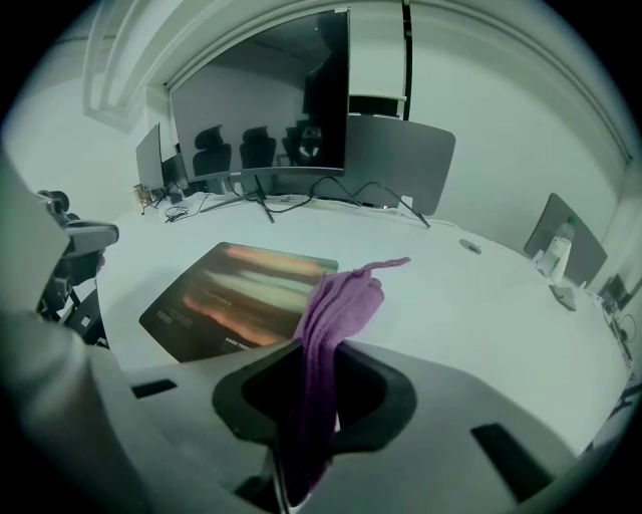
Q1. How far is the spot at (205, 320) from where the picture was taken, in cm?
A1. about 14.2 centimeters

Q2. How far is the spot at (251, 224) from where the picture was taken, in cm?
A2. about 34.0 centimeters

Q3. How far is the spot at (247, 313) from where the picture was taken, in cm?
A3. about 15.5 centimeters

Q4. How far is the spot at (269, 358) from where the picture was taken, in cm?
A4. about 7.0 centimeters

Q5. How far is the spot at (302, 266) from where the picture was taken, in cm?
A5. about 21.9 centimeters

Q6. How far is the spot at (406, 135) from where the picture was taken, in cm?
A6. about 27.6 centimeters

